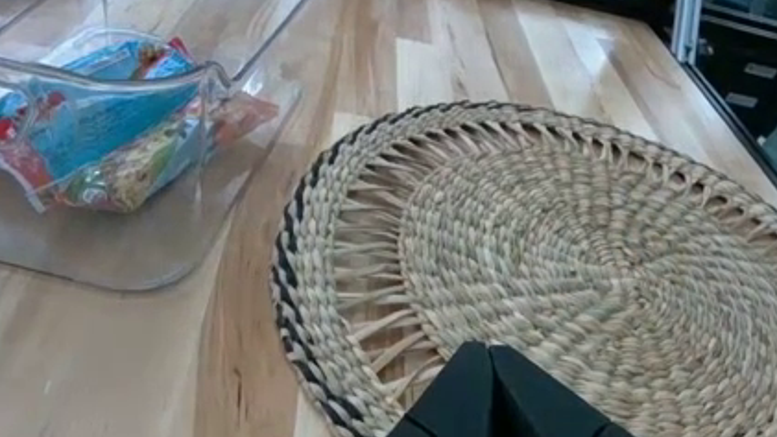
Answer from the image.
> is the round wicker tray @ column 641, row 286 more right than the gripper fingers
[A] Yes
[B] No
[A]
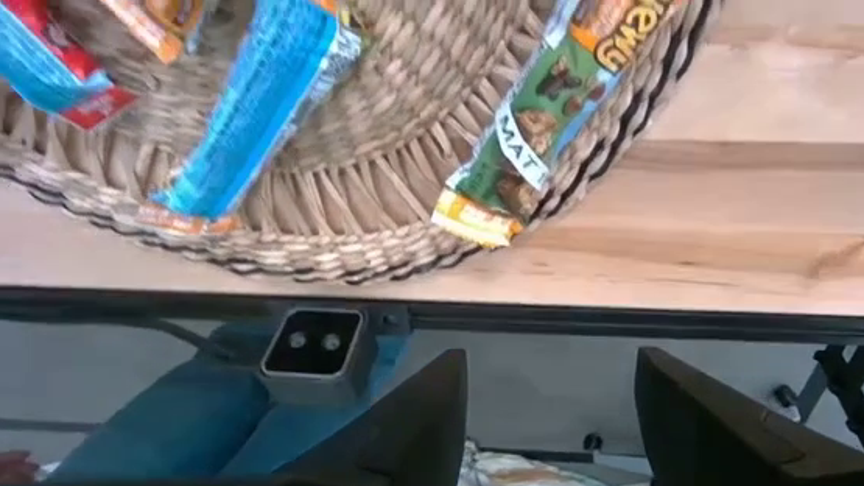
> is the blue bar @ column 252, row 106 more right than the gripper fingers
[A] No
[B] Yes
[A]
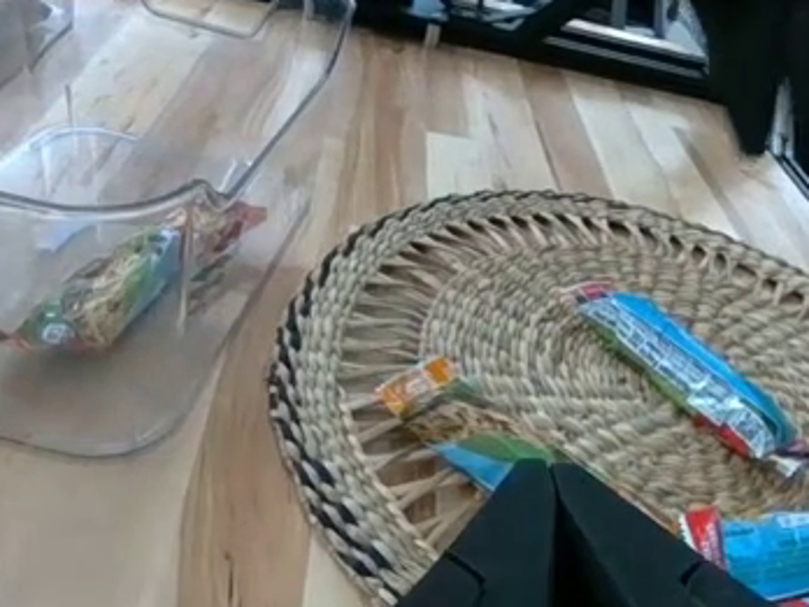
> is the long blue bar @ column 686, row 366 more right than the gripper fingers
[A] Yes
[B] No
[A]
